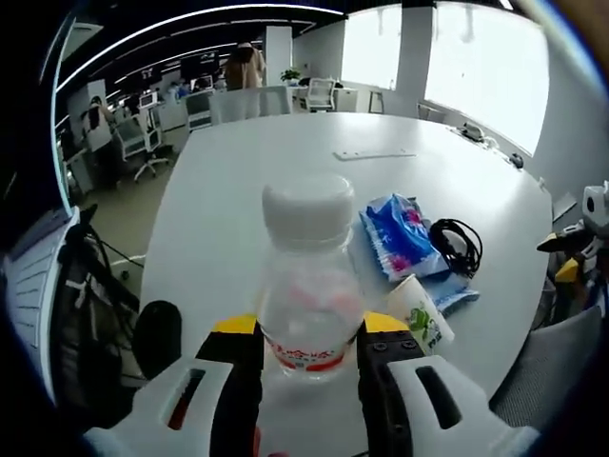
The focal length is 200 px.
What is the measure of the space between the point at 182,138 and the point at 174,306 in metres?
4.09

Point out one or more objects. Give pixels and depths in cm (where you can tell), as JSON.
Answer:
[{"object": "bottle", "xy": [306, 286], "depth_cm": 7.3}, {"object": "coiled black cable", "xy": [458, 245]}, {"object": "paper cup", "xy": [420, 311], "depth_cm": 14.7}, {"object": "white desk", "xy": [247, 181], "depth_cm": 40.4}]

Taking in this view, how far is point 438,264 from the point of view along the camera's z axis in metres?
0.21

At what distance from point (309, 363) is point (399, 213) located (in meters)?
0.24

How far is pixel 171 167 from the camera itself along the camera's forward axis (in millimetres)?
2143

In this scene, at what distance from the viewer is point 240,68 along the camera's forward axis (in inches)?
70.42

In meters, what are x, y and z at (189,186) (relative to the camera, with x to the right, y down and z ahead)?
(-0.274, -0.093, 0.392)

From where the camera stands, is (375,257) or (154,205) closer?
(375,257)

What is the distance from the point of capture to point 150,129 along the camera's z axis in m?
1.79

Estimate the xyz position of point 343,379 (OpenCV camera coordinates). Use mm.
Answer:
(32, 148, 153)

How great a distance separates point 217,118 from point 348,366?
3.568 feet

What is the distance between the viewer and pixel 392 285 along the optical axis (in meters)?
0.23

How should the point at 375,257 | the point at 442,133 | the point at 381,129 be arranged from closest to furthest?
the point at 375,257, the point at 381,129, the point at 442,133

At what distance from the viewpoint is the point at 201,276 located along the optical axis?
23.2cm

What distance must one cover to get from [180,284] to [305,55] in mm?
6208

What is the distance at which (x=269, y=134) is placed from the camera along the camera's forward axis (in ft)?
2.09

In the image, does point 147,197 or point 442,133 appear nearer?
point 442,133

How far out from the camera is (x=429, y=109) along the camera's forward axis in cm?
189.5
